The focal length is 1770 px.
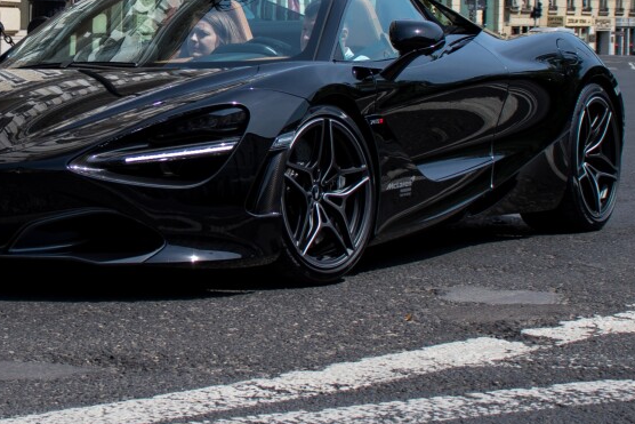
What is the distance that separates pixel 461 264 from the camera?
7.11 m

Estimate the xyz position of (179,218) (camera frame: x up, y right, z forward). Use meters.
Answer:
(-0.02, -0.45, 5.83)

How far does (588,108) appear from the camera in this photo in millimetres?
8498

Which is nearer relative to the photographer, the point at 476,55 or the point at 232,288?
the point at 232,288

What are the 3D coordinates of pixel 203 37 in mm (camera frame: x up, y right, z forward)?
(677, -440, 6829)

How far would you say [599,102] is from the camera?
862 cm

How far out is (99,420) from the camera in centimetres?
414

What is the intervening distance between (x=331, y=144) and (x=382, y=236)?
49cm

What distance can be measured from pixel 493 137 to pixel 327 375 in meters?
3.10

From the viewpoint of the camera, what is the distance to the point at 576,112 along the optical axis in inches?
328

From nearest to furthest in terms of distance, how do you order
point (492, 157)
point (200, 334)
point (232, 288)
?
point (200, 334), point (232, 288), point (492, 157)

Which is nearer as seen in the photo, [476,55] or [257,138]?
[257,138]

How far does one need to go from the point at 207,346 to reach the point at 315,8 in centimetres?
228

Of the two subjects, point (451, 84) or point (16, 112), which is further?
point (451, 84)

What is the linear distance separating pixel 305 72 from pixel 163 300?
1069 millimetres

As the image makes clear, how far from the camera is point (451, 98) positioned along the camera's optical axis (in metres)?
7.34

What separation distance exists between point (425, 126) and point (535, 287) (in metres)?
0.96

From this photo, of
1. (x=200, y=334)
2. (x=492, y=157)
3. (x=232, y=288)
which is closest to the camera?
(x=200, y=334)

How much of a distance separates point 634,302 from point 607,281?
53 centimetres

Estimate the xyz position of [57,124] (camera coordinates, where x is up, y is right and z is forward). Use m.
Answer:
(0.30, -0.88, 5.93)

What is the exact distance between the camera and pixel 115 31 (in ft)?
23.4

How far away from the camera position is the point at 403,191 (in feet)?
22.7

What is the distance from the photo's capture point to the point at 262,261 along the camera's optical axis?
19.9 feet
